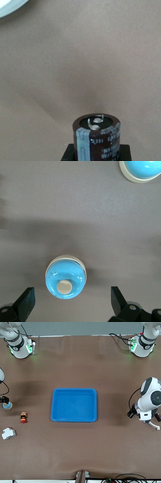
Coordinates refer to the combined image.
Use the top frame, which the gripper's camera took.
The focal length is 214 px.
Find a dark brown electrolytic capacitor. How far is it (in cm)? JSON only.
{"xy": [98, 151], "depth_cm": 12.3}
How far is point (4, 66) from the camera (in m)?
0.188
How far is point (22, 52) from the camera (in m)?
0.184
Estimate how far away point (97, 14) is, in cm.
17.2
